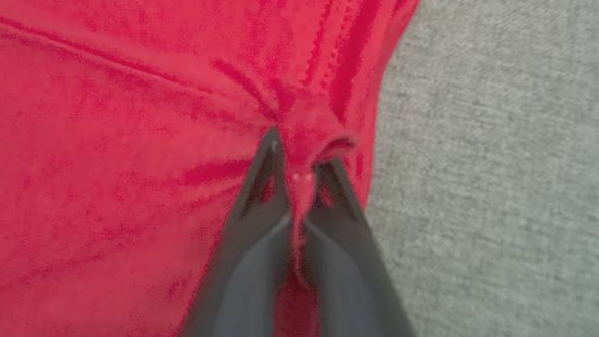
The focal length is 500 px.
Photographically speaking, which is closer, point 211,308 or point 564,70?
point 211,308

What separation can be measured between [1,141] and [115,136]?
26 mm

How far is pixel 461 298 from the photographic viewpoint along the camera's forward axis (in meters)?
0.10

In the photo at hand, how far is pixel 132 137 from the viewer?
0.10 meters

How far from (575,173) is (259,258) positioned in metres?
0.07

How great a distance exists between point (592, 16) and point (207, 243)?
9.8 cm

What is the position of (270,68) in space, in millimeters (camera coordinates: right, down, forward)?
(-6, -21, 104)

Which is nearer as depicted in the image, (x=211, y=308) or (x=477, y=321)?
(x=211, y=308)

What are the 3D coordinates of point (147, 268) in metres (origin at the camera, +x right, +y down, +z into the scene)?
(-0.030, 0.019, 0.098)

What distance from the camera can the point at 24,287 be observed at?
0.325ft

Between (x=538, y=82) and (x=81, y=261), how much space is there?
0.334 feet

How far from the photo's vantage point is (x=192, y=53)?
0.348 ft

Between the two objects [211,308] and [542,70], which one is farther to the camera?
[542,70]

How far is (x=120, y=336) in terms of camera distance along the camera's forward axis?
0.10 metres

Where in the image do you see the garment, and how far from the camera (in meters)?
[35, 38], 0.108 meters

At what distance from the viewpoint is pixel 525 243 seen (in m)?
0.10

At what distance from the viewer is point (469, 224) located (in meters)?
0.10

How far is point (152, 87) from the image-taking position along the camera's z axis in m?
0.10
